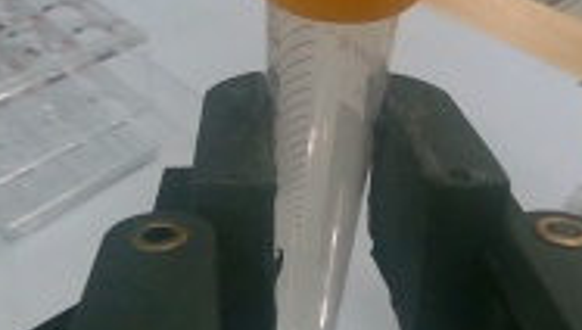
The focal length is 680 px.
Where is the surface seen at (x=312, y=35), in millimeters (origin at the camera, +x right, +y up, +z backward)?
(2, 14, -71)

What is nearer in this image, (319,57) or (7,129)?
(319,57)

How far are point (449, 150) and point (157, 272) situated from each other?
0.121ft

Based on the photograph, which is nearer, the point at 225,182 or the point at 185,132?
the point at 225,182

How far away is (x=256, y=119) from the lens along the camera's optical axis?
0.276 feet

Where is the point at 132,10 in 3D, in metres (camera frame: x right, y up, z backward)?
(-0.101, 0.098, -0.425)

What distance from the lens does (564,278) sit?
6.6cm

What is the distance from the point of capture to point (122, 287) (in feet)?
0.21

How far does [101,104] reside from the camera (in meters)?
0.31

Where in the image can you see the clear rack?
[4,79]

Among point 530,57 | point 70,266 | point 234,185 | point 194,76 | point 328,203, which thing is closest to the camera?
point 234,185

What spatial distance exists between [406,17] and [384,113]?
36.6 cm

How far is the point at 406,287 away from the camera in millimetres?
85

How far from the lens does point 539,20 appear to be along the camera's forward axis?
0.48 metres

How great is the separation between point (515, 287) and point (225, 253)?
0.03m

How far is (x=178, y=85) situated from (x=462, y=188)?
0.31 meters

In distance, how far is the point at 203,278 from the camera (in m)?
0.07

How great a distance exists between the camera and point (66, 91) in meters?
0.31
